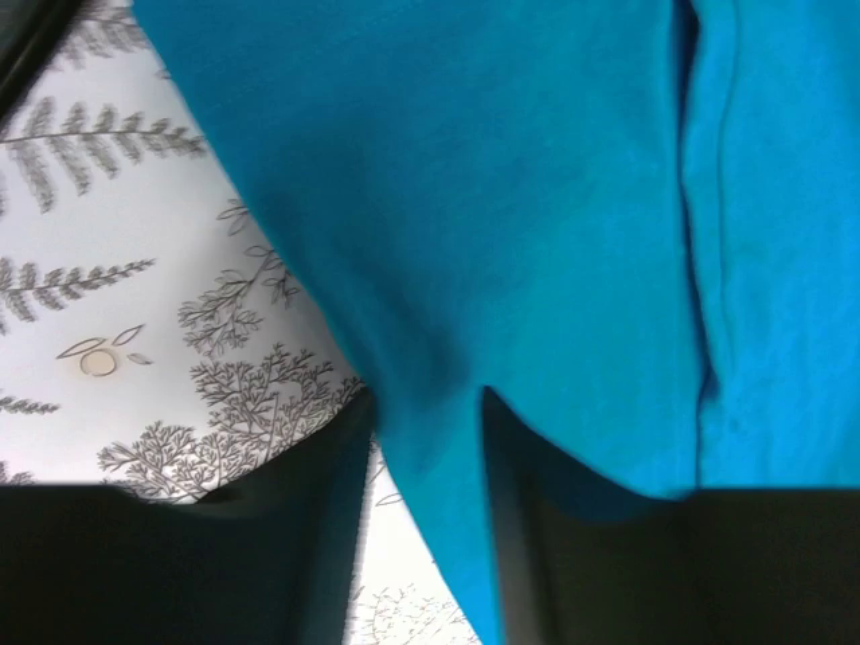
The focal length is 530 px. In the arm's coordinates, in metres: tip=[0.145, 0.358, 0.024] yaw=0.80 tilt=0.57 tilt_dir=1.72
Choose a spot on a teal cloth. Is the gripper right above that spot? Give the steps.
Teal cloth: pixel (586, 229)
Going straight down, the gripper lands at: (417, 384)
Offset right in the picture ≈ 0.052 m
Offset up in the picture ≈ 0.042 m
Picture right, in the arm's axes = (cos(yaw), sin(yaw)) = (cos(0.80), sin(0.80)) = (0.697, 0.717)
Picture up, in the arm's axes = (-sin(yaw), cos(yaw)) = (-0.717, 0.697)
Move = offset right * picture right + offset up * picture up = 0.052 * (0.697, 0.717) + 0.042 * (-0.717, 0.697) = (0.006, 0.067) m
Target = tip + move = (0.145, 0.358) + (0.006, 0.067) = (0.151, 0.425) m
Distance to move = sqrt(0.006^2 + 0.067^2) = 0.067 m
Lined up (within 0.02 m)? 0.067 >= 0.02, so no
